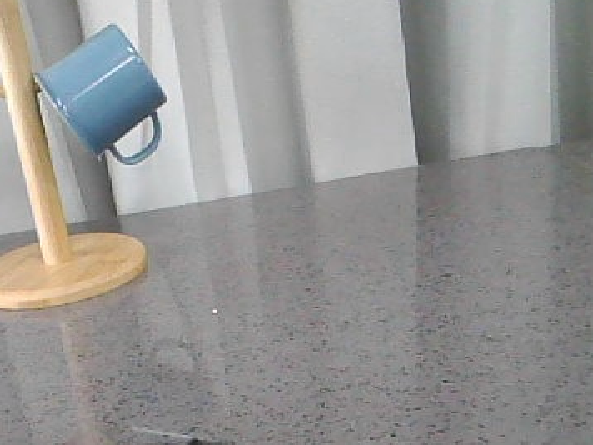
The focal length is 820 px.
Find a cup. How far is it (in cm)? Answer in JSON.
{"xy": [102, 87], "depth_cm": 56.3}
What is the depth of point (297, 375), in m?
0.413
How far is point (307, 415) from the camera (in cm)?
37.3
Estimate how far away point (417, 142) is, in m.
0.761
